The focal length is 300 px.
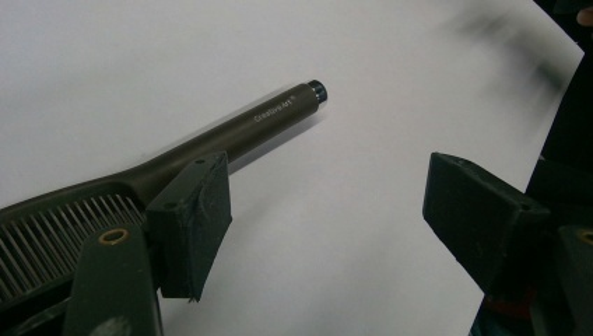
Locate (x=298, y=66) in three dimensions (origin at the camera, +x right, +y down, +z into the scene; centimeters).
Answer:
(0.1, -6.9, 20.7)

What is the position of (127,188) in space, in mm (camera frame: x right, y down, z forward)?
(-68, 8, 122)

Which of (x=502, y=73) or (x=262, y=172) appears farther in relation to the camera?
(x=502, y=73)

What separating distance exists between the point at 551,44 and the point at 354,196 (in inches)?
16.97

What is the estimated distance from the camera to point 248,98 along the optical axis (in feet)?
0.591

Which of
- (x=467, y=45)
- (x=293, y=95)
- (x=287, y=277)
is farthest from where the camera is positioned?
(x=467, y=45)

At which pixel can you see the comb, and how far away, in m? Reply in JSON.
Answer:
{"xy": [231, 137], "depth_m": 0.148}

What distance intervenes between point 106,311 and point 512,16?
0.522 meters

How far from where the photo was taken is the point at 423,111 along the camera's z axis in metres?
0.242

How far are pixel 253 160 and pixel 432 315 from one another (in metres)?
0.131

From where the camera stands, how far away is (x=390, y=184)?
0.196 meters

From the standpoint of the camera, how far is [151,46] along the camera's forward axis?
0.553ft

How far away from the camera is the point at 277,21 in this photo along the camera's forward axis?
218 mm

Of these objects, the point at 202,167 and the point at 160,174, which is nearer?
the point at 202,167

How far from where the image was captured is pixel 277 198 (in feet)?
0.528

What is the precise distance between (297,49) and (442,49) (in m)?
0.168

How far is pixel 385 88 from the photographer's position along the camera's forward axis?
23.5 cm

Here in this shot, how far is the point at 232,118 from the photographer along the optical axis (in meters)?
0.155
